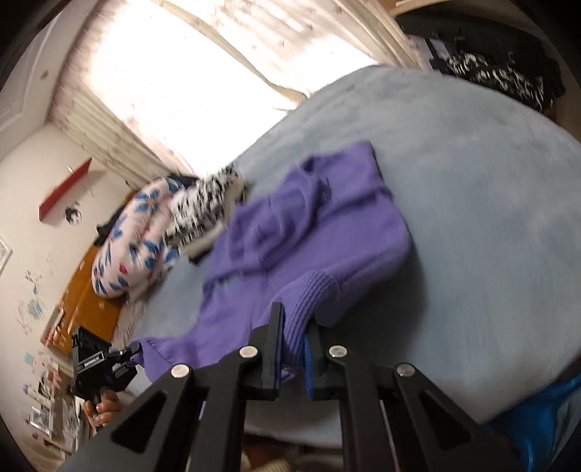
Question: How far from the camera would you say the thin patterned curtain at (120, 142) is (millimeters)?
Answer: About 1257 millimetres

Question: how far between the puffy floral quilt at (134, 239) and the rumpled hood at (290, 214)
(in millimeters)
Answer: About 904 millimetres

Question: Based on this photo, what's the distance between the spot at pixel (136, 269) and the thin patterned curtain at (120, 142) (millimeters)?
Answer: About 1241 millimetres

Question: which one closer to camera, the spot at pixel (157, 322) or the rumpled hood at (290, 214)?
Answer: The rumpled hood at (290, 214)

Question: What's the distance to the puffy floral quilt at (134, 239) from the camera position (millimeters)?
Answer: About 890 millimetres

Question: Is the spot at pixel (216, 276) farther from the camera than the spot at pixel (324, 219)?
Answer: Yep

